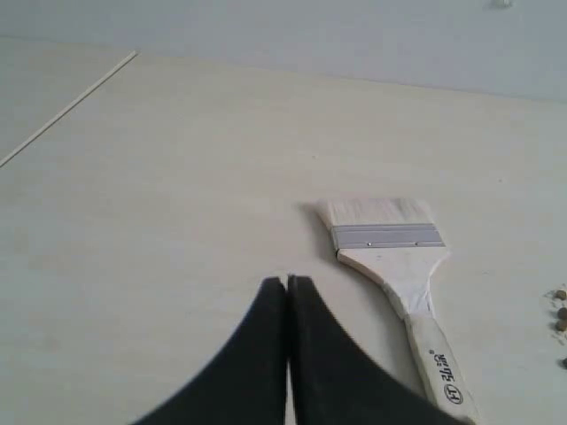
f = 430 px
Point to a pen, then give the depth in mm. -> I can't answer that: there isn't a pen in the photo.
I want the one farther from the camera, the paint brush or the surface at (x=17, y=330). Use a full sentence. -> Of the paint brush and the surface at (x=17, y=330), the more remote from the camera is the paint brush.
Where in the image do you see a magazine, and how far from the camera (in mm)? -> I can't find the magazine in this picture.
